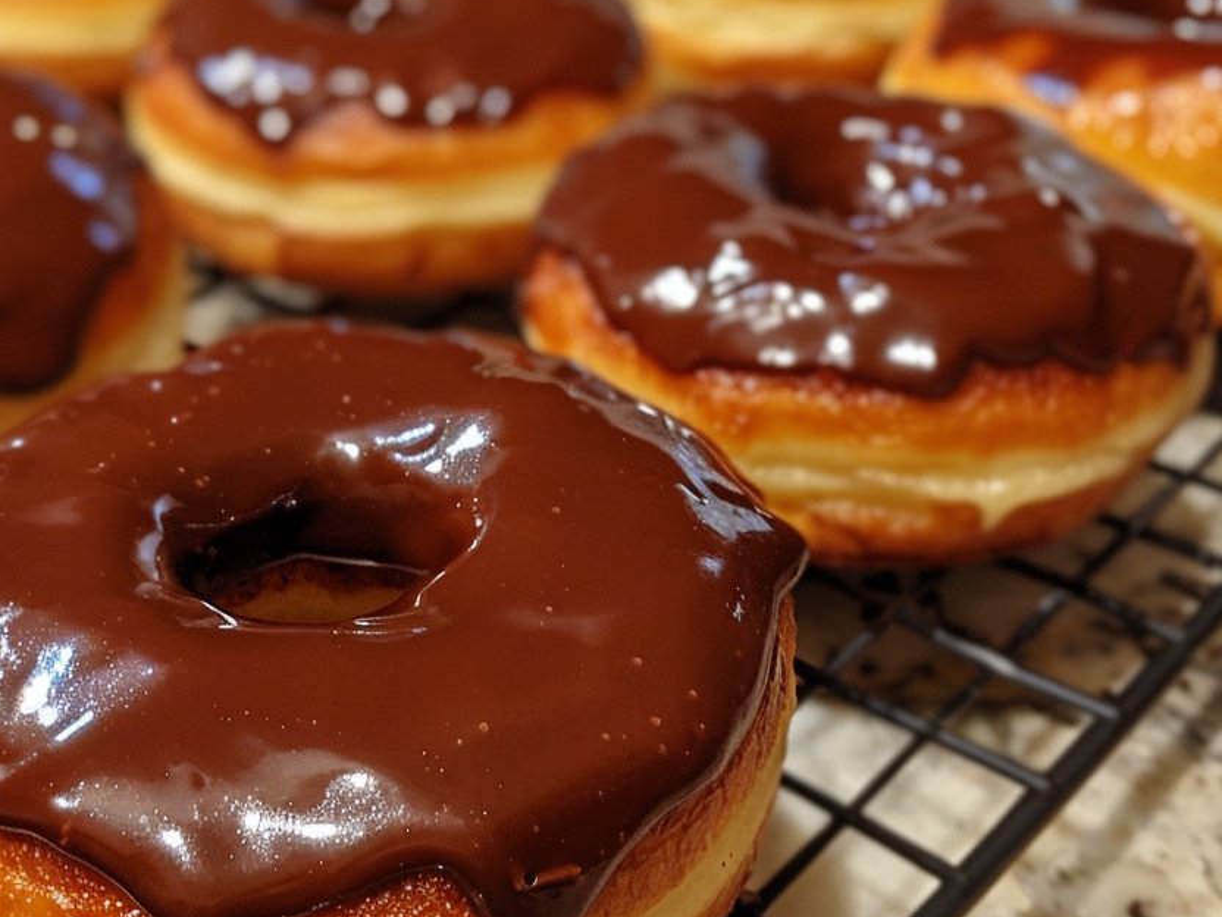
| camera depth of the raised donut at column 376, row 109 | 423 millimeters |
